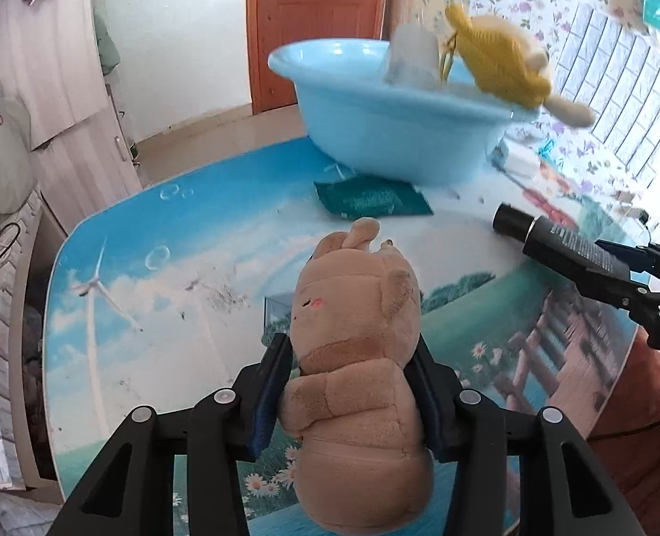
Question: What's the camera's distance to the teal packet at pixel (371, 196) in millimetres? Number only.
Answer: 210

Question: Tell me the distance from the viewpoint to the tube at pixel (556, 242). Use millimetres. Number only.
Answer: 150

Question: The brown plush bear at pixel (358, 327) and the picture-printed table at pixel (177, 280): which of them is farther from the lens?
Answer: picture-printed table

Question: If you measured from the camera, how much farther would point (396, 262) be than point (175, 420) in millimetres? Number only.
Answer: 33

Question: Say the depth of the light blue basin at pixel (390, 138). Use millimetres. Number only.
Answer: 185

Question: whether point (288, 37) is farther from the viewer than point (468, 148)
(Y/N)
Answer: Y

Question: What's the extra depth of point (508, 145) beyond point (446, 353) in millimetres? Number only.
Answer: 114

